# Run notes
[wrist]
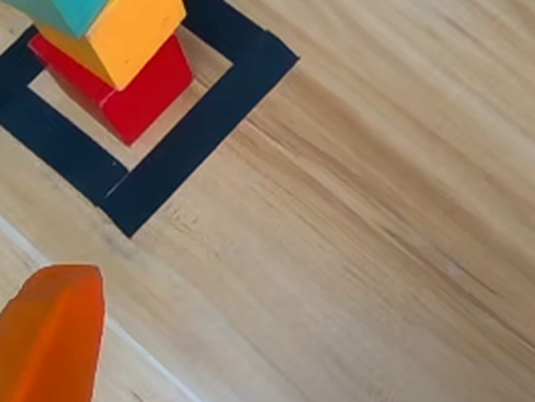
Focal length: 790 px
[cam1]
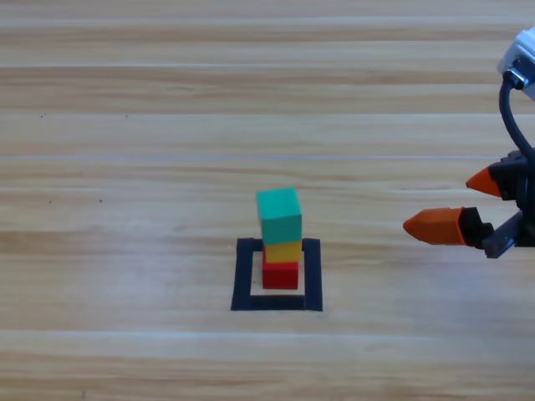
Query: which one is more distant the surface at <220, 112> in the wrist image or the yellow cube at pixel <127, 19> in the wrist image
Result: The surface at <220, 112> in the wrist image
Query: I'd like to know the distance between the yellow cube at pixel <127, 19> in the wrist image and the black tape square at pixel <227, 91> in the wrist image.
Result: Around 73 millimetres
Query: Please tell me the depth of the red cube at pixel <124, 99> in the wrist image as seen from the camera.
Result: Around 303 millimetres
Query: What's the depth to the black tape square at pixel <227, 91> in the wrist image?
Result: Around 334 millimetres
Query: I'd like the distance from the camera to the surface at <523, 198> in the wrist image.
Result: Around 306 millimetres
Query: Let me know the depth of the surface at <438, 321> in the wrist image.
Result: Around 295 millimetres
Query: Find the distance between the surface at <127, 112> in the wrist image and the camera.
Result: Around 312 millimetres
